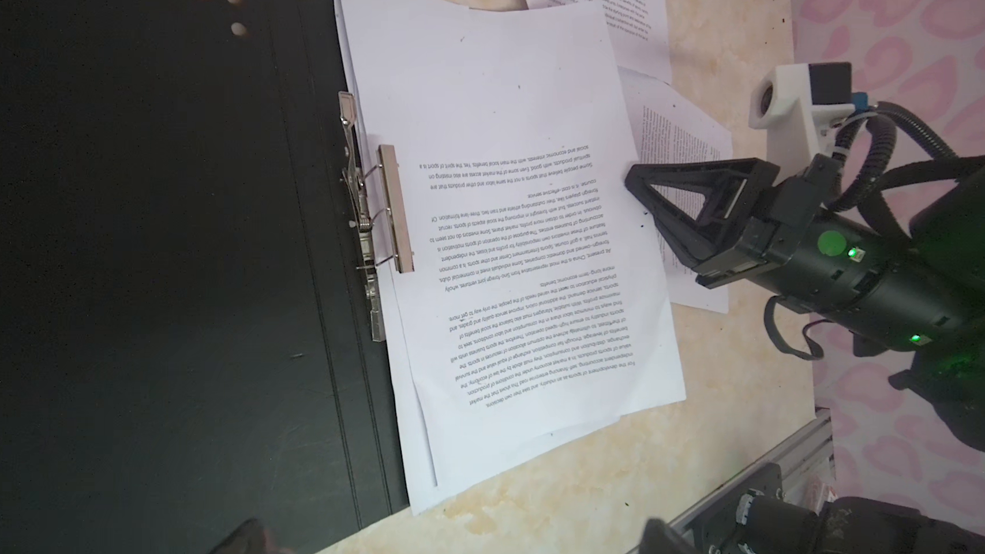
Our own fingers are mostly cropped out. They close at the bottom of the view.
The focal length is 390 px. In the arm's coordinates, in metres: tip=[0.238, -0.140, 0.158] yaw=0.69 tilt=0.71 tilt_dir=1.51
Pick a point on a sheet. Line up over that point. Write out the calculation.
Sheet: pixel (535, 309)
Spot straight below the gripper: (315, 425)
Offset right in the picture ≈ 0.165 m
Offset up in the picture ≈ 0.065 m
Picture right, in the arm's axes = (cos(yaw), sin(yaw)) = (cos(0.69), sin(0.69)) = (0.771, 0.637)
Picture up, in the arm's axes = (-sin(yaw), cos(yaw)) = (-0.637, 0.771)
Move = offset right × picture right + offset up × picture up = 0.165 × (0.771, 0.637) + 0.065 × (-0.637, 0.771) = (0.086, 0.155) m
Goal = tip + move = (0.238, -0.140) + (0.086, 0.155) = (0.324, 0.015) m
Length of the move = √(0.086² + 0.155²) = 0.177 m
Lined up to begin with (within 0.02 m)? 0.177 ≥ 0.02, so no
